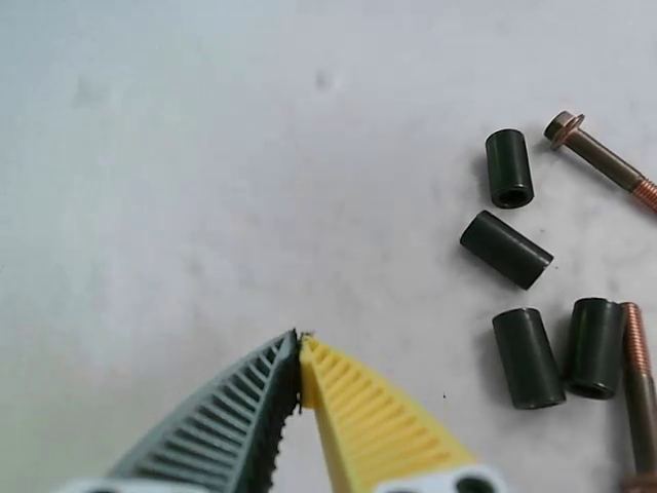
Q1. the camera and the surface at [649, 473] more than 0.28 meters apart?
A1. No

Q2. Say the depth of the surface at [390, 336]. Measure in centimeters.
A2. 21.5 centimeters

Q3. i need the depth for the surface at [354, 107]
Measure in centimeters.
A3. 28.4 centimeters

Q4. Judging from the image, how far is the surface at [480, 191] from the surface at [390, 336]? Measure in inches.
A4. 3.6 inches

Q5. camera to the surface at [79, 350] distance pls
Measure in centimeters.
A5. 23.9 centimeters

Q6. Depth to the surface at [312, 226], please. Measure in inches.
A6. 9.8 inches

